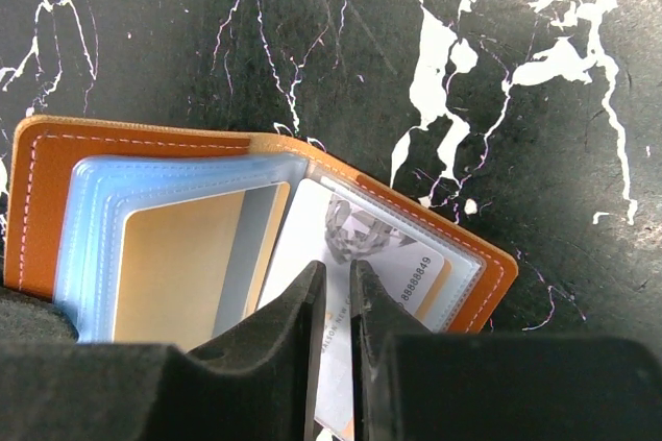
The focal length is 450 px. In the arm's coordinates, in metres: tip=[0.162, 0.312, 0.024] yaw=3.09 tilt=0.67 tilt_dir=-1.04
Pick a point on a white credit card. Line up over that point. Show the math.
White credit card: at (387, 265)
Spot straight below the gripper: (339, 266)
Gap right in the picture ~ 0.017 m
Gap up in the picture ~ 0.003 m
Picture right, in the arm's axes = (cos(yaw), sin(yaw)) = (cos(3.09), sin(3.09)) = (-0.999, 0.052)
Picture up, in the arm's axes = (-sin(yaw), cos(yaw)) = (-0.052, -0.999)
Move = gap right * picture right + gap up * picture up = 0.017 * (-0.999, 0.052) + 0.003 * (-0.052, -0.999) = (-0.017, -0.002) m
Goal = tip + move = (0.162, 0.312) + (-0.017, -0.002) = (0.145, 0.310) m
Length of the move = sqrt((-0.017)**2 + (-0.002)**2) = 0.017 m
Lined up before moving (within 0.02 m)? 0.017 < 0.02, so yes
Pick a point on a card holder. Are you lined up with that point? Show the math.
Card holder: at (42, 171)
Spot straight below the gripper: (339, 266)
Gap right in the picture ~ -0.042 m
Gap up in the picture ~ 0.043 m
Picture right, in the arm's axes = (cos(yaw), sin(yaw)) = (cos(3.09), sin(3.09)) = (-0.999, 0.052)
Picture up, in the arm's axes = (-sin(yaw), cos(yaw)) = (-0.052, -0.999)
Move = gap right * picture right + gap up * picture up = -0.042 * (-0.999, 0.052) + 0.043 * (-0.052, -0.999) = (0.040, -0.045) m
Goal = tip + move = (0.162, 0.312) + (0.040, -0.045) = (0.202, 0.267) m
Length of the move = sqrt(0.040**2 + (-0.045)**2) = 0.060 m
Lined up (within 0.02 m)? 0.060 >= 0.02, so no
